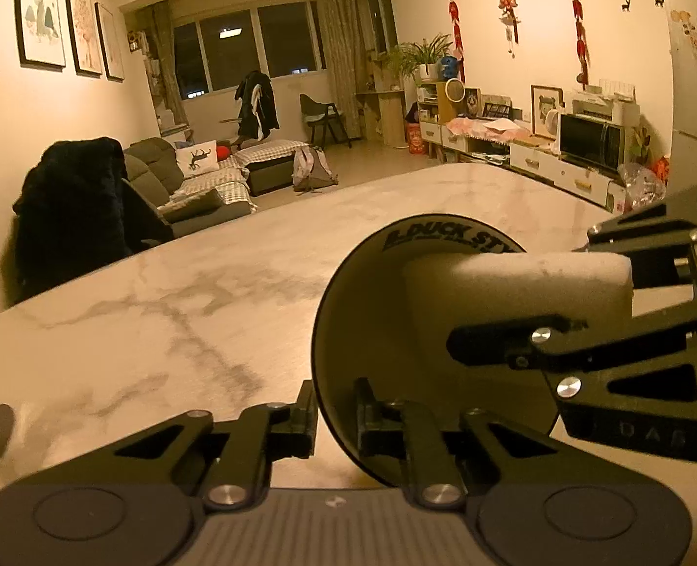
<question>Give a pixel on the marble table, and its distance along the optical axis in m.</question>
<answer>(172, 316), 0.32 metres</answer>
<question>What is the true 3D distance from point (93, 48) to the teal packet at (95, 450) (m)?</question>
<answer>I'd need a view that shows the teal packet, and this one doesn't.</answer>
